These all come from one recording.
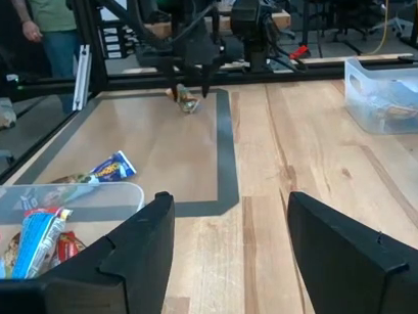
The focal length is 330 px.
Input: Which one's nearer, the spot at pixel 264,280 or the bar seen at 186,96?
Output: the spot at pixel 264,280
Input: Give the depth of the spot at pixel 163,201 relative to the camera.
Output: 9.6cm
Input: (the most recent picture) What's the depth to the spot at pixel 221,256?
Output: 30.6cm
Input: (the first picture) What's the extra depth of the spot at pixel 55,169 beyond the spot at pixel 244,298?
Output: 20.3cm
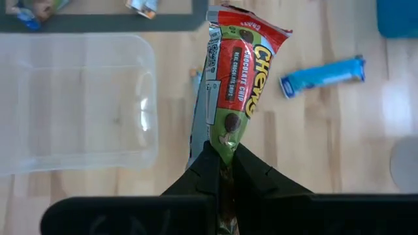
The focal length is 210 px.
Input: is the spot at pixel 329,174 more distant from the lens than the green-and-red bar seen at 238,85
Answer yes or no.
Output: yes
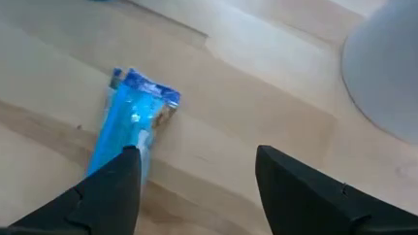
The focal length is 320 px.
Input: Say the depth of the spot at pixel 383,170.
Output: 20.5cm
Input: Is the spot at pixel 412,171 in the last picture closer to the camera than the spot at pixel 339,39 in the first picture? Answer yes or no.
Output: yes
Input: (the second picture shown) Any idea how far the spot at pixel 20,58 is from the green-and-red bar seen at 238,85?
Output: 32.6cm
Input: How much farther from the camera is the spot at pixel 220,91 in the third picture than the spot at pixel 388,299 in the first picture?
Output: 14.0cm
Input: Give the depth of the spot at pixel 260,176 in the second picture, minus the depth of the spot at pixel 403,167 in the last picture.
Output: -14.1cm
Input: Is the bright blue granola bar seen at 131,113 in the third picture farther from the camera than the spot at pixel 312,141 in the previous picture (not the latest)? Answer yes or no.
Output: no
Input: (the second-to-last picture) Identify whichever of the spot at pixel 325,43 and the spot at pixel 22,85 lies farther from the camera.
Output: the spot at pixel 325,43
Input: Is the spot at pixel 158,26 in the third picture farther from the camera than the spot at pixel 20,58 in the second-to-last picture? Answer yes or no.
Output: no
